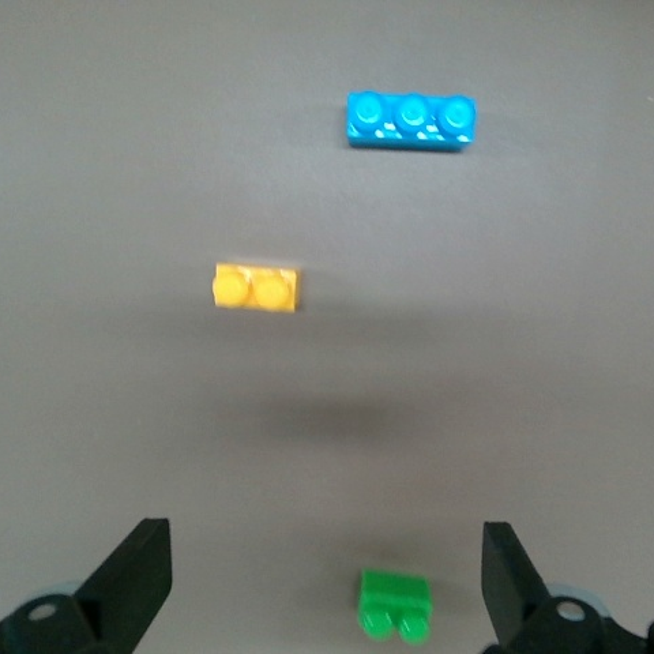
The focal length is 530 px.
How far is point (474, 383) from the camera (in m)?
0.470
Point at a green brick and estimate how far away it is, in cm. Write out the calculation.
Location: (393, 600)
Edge pixels: (358, 603), (431, 611)
Size in the image = √((431 − 358)² + (611 − 603)²) = 73 px
Real size ≈ 6.6 cm
Distance from the camera = focal length × real size / size in the image = 530 × 6.6 / 73 = 47.9 cm
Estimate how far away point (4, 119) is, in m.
0.418
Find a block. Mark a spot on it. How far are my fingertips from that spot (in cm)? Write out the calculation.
Where the fingertips would meet: at (329, 532), depth ≈ 16.4 cm
Block: at (410, 121), depth ≈ 37.3 cm
Forward = object depth − fingertip depth = 37.3 − 16.4 = 20.9 cm
Right of the fingertips ≈ 4.4 cm
Down from the fingertips ≈ -21.2 cm
Distance = √(forward² + right² + down²) = √(20.9² + 4.4² + (-21.2)²) = 30.1 cm
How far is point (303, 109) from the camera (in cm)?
42.1
